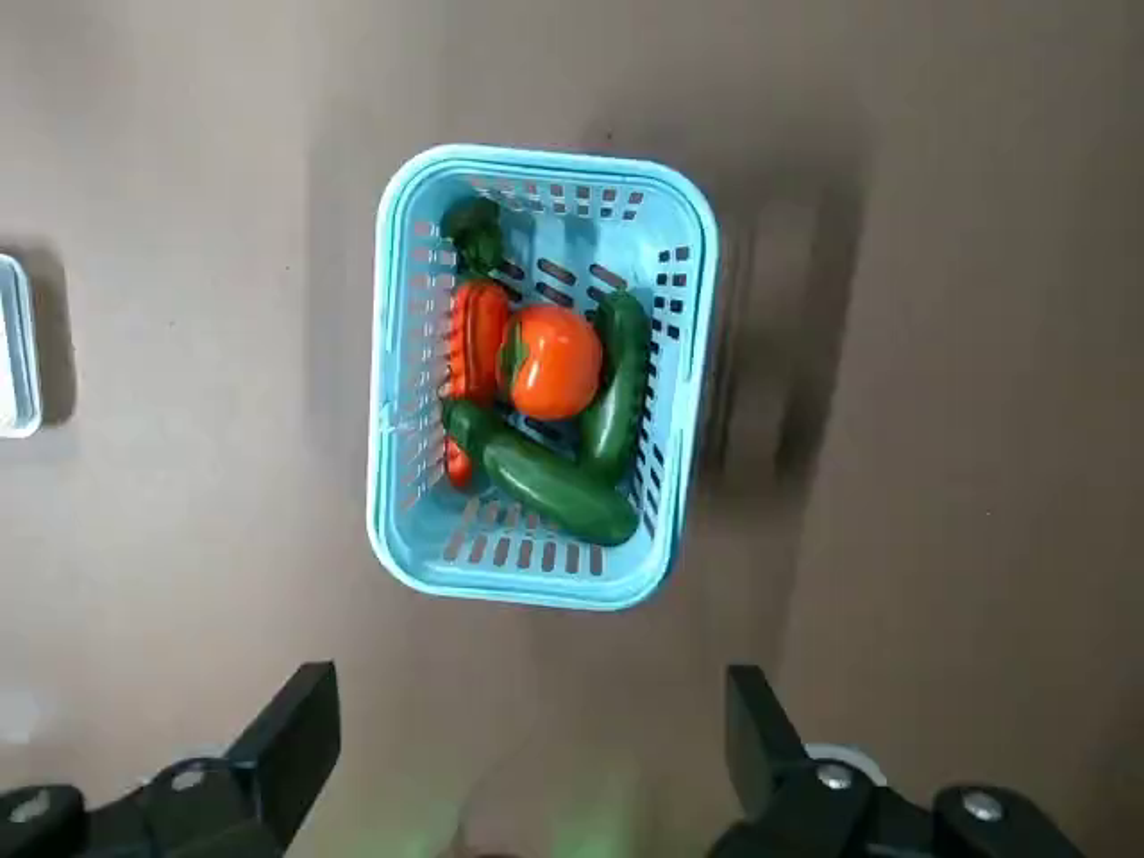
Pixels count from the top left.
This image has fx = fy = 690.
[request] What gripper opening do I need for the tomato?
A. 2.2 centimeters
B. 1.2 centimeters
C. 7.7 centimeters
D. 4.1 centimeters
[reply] C
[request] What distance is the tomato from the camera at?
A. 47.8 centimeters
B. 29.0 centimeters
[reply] A
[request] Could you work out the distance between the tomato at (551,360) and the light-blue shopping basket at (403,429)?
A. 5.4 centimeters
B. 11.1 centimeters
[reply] B
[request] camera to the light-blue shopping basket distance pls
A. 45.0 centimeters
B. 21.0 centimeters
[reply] A
